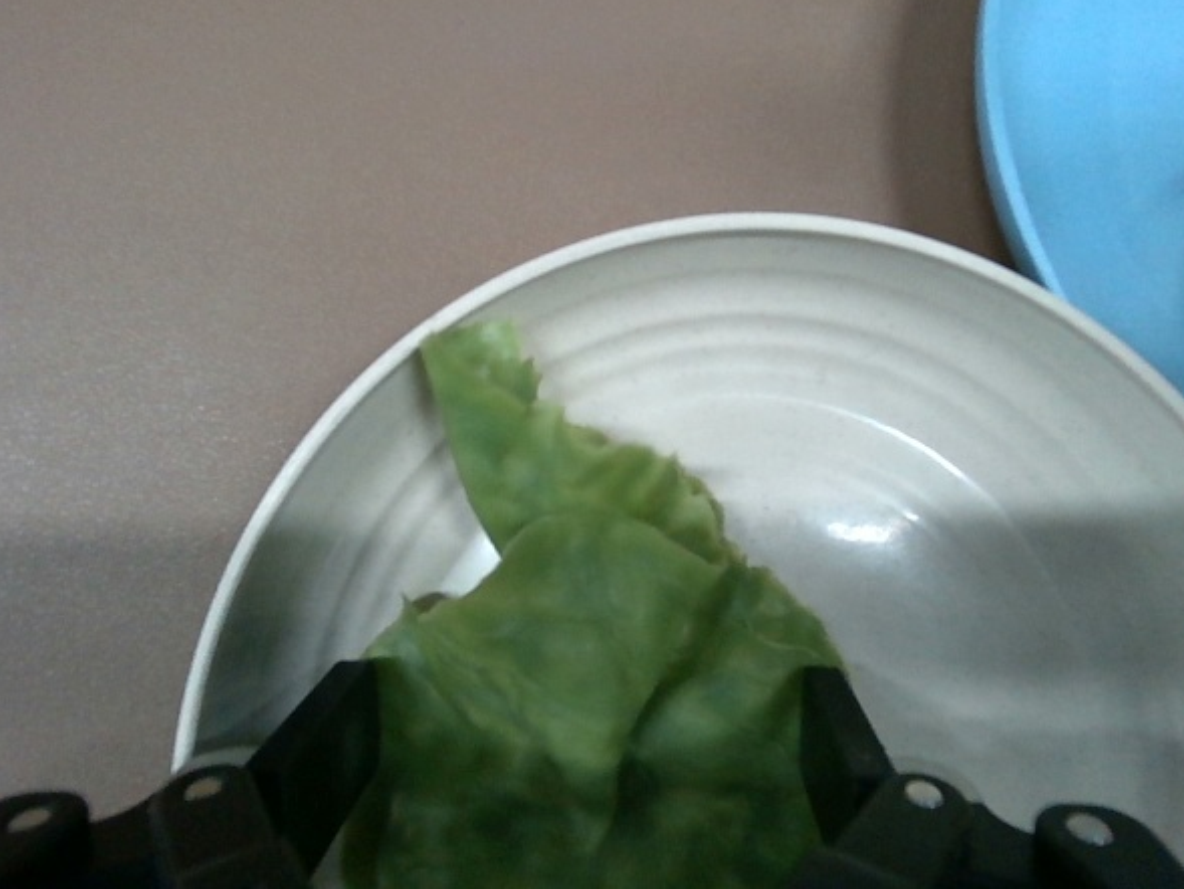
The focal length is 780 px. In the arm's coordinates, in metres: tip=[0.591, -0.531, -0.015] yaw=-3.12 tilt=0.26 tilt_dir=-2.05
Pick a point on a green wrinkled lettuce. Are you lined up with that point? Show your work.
Green wrinkled lettuce: pixel (592, 713)
Spot straight below the gripper: (592, 709)
Gap right in the image ≈ -0.003 m
Gap up in the image ≈ 0.009 m
Image right, in the arm's axes = (cos(yaw), sin(yaw)) = (cos(-3.12), sin(-3.12)) = (-1.000, -0.022)
Image up, in the arm's axes = (-sin(yaw), cos(yaw)) = (0.022, -1.000)
Move = gap right × image right + gap up × image up = -0.003 × (-1.000, -0.022) + 0.009 × (0.022, -1.000) = (0.003, -0.009) m
Goal = tip + move = (0.591, -0.531) + (0.003, -0.009) = (0.594, -0.540) m
Length of the move = √(0.003² + (-0.009)²) = 0.009 m
Lined up (within 0.02 m)? 0.009 < 0.02, so yes
